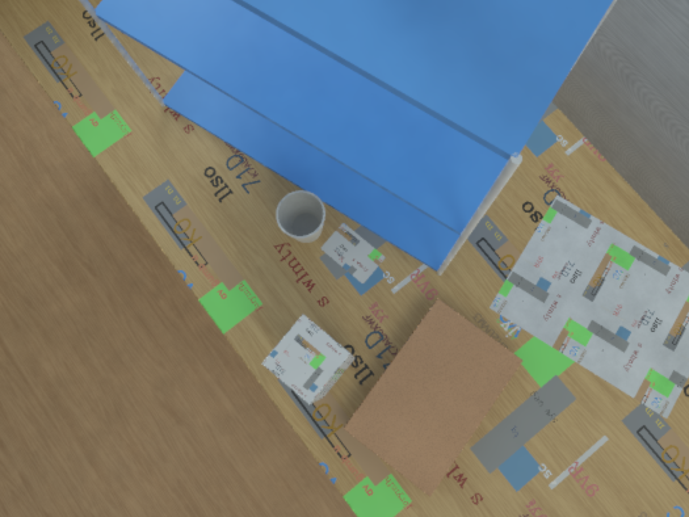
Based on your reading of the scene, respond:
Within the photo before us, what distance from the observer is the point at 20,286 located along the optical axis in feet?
5.369

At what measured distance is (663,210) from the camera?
111.7 cm

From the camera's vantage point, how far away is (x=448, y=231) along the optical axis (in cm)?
90.6

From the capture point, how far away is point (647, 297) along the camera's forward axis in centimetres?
88.3

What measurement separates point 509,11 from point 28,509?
1.628 metres

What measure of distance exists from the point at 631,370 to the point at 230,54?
70.7 centimetres

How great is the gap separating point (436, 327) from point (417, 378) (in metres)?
0.077

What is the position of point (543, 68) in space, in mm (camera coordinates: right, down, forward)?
(147, -140, 431)

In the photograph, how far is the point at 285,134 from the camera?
3.107 feet

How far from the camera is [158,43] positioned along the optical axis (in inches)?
28.23

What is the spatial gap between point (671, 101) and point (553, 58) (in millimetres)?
605

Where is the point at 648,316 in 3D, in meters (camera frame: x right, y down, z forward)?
(0.455, 0.088, 0.878)

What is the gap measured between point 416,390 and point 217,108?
537mm

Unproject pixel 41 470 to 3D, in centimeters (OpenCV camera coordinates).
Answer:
(-75.8, 53.0, 154.4)

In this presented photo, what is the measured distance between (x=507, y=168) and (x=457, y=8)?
0.128m

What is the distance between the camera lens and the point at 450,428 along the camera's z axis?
0.831 meters

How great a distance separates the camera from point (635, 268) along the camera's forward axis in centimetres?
89.2

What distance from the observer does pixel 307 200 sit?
0.878 m
